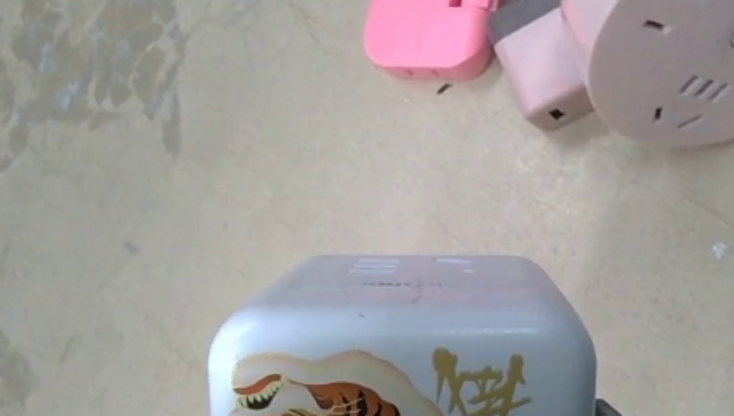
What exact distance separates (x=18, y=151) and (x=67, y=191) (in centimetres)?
5.4

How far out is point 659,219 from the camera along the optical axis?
26.4cm

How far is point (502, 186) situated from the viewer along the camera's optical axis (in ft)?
0.987

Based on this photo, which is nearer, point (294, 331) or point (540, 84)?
point (294, 331)

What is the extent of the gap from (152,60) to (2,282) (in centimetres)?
15.9

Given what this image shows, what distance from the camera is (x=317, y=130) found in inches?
14.04

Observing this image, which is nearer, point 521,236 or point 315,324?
point 315,324

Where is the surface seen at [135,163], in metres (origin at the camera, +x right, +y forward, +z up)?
(-0.120, 0.418, 0.022)

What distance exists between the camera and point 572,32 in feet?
0.700

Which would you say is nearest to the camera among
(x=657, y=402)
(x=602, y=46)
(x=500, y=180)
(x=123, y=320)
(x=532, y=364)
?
(x=532, y=364)

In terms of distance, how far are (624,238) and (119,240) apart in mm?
266

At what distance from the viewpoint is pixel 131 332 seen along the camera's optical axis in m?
0.397

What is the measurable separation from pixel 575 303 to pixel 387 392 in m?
0.189

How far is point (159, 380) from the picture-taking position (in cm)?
38.0

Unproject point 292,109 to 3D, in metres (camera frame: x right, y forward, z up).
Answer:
(-0.033, 0.366, 0.045)

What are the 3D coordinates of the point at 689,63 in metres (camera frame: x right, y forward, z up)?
(0.093, 0.211, 0.042)

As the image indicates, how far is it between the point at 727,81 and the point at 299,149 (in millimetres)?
198

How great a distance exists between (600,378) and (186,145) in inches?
9.47

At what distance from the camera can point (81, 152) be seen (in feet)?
1.451

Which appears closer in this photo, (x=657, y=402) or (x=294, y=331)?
(x=294, y=331)

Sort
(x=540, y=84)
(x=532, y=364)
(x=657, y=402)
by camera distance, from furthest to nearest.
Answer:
(x=540, y=84) → (x=657, y=402) → (x=532, y=364)

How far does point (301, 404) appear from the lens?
0.338 feet

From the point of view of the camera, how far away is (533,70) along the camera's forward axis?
0.903 feet
